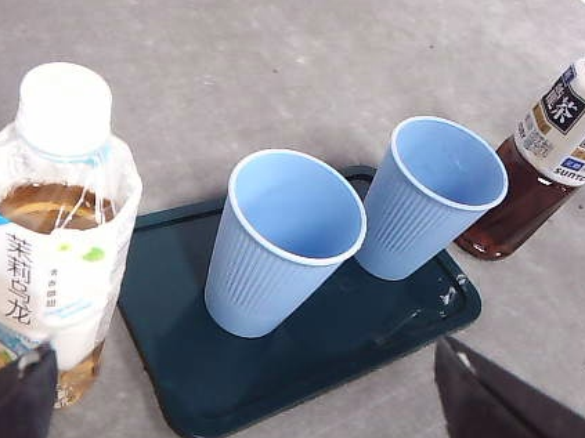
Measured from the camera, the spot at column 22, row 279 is 250 mm away.
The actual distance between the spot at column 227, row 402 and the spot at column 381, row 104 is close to 365 mm.
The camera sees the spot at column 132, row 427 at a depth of 361 mm.
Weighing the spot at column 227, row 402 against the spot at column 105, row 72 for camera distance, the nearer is the spot at column 227, row 402.
